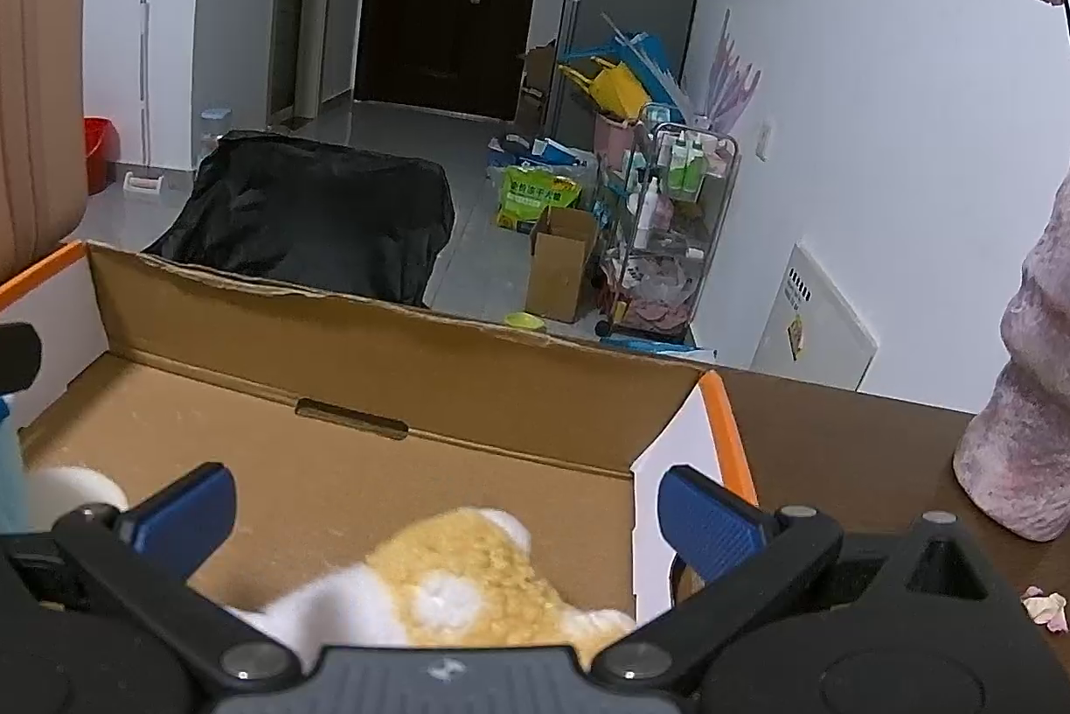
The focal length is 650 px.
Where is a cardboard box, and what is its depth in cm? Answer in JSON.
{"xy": [566, 235], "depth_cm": 203.1}
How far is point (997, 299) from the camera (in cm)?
58.1
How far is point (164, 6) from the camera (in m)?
2.285
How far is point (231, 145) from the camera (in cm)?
115.3
